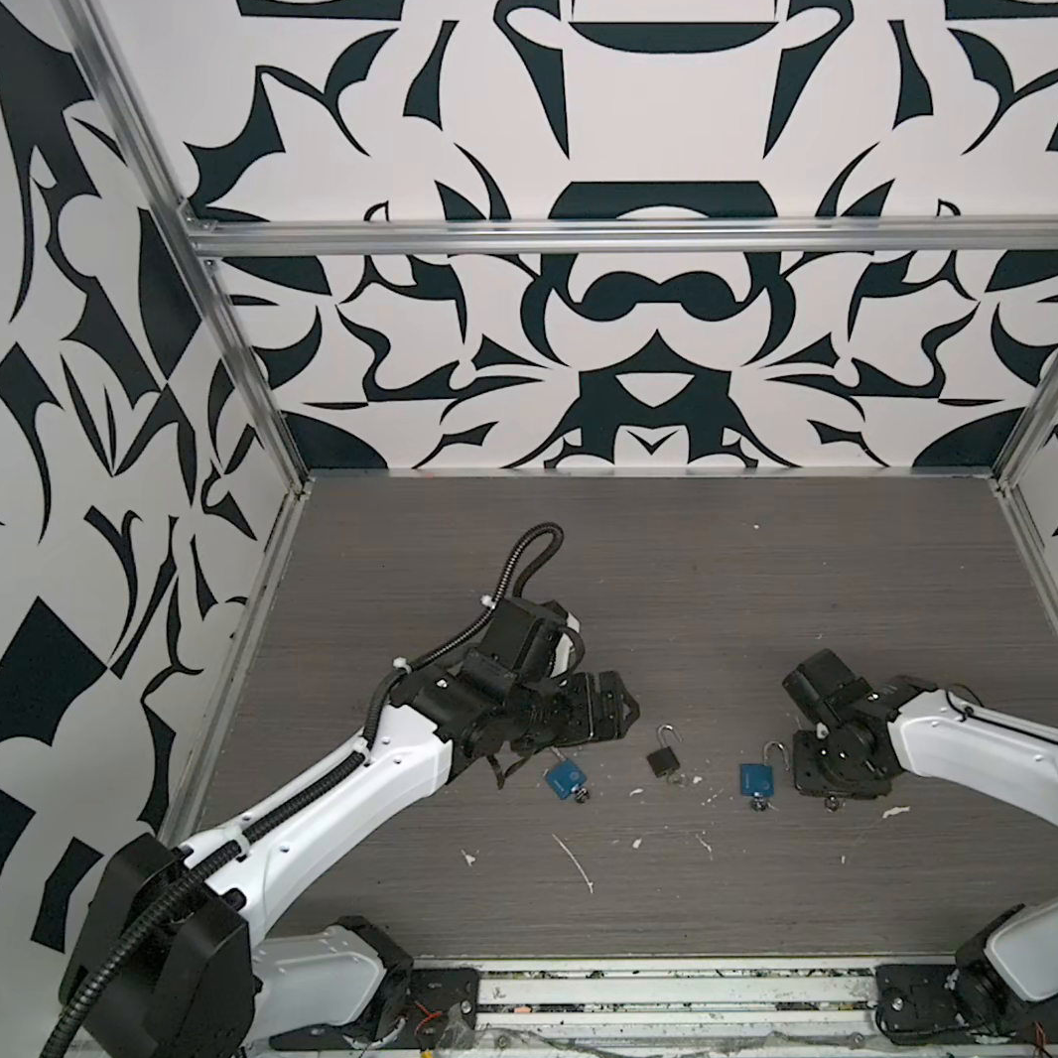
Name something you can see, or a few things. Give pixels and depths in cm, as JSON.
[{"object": "black padlock", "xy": [663, 760], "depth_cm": 92.6}, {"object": "black corrugated cable conduit", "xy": [529, 532], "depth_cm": 66.0}]
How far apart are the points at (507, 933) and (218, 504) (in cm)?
70.8
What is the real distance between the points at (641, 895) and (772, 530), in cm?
60.0
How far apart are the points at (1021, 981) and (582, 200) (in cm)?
94.2
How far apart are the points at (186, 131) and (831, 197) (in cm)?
77.3
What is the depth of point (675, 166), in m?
0.908
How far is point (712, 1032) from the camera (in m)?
0.753
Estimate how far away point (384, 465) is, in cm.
127.6
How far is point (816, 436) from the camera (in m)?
1.240
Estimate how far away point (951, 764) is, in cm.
60.2
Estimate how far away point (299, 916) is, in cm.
46.8
